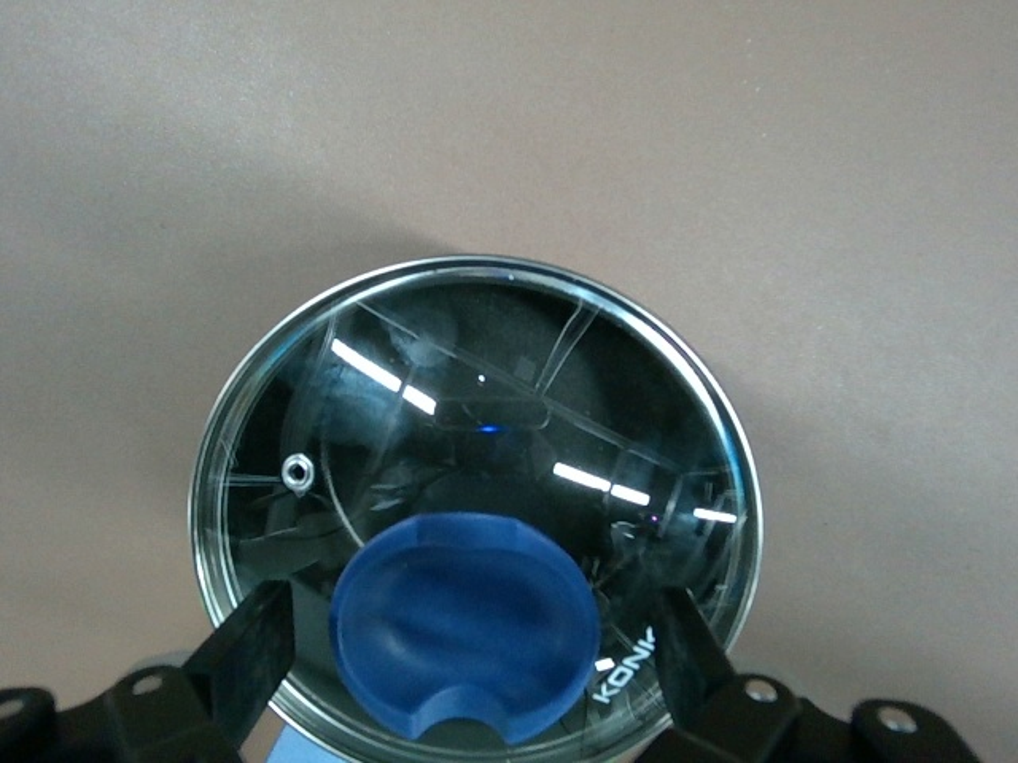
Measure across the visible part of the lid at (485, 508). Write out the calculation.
Physical span ≈ 17.5 cm
Edges: (191, 511), (757, 506)
Span in pixels = √((757 − 191)² + (511 − 506)²) = 566 px
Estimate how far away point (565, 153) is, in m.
0.244
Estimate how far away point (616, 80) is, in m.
0.239
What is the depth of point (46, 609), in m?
0.286
